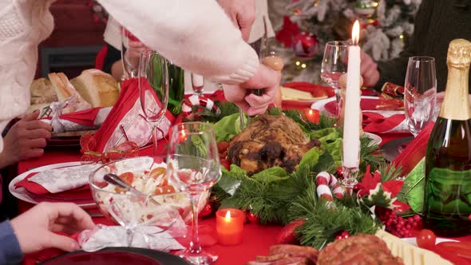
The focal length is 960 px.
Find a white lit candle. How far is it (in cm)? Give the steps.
Pixel: (353, 103)
Edge pixels: (350, 167), (356, 21)
Span in the image = sqrt((356 - 350)^2 + (167 - 21)^2) = 146 px
Actual span: about 24.1 cm
Depth = focal length * actual span / span in the image = 960 * 24.1 / 146 = 158.5 cm
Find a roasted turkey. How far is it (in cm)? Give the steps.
Pixel: (270, 144)
Edge pixels: (227, 152), (317, 140)
Span in the image = sqrt((317 - 227)^2 + (152 - 140)^2) = 91 px
Actual span: about 17.3 cm
Depth = focal length * actual span / span in the image = 960 * 17.3 / 91 = 182.5 cm
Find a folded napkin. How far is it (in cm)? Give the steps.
Pixel: (121, 237)
Edge pixels: (78, 237), (184, 247)
Span in the image = sqrt((184 - 78)^2 + (247 - 237)^2) = 106 px
Actual span: about 18.0 cm
Depth = focal length * actual span / span in the image = 960 * 18.0 / 106 = 163.0 cm
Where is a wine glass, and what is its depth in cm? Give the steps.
Pixel: (153, 90)
Edge pixels: (152, 51), (156, 155)
Span in the image = sqrt((156 - 152)^2 + (155 - 51)^2) = 104 px
Actual span: about 22.1 cm
Depth = focal length * actual span / span in the image = 960 * 22.1 / 104 = 204.0 cm
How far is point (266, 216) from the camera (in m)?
1.716
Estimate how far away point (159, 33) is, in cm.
156.9
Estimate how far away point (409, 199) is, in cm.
173.8
